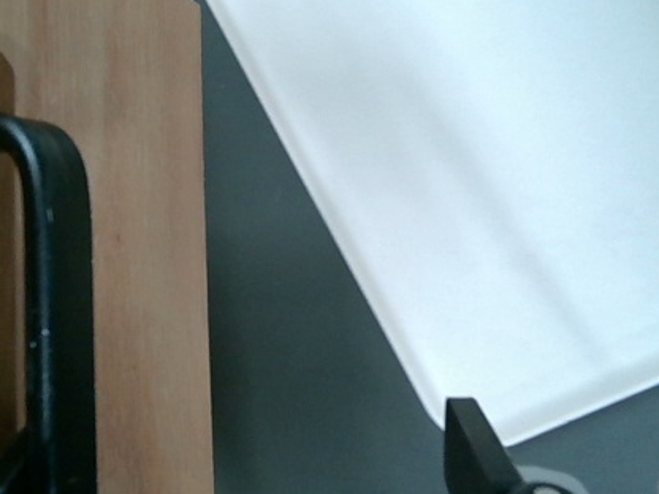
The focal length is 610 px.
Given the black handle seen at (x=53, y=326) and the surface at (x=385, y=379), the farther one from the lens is the surface at (x=385, y=379).
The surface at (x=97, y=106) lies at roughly 7.3 inches from the camera.
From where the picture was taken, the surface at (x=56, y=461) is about 4.7 inches away.
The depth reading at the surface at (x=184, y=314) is 8.5 inches.
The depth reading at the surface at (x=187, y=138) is 8.8 inches.
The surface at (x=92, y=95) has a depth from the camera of 7.2 inches.
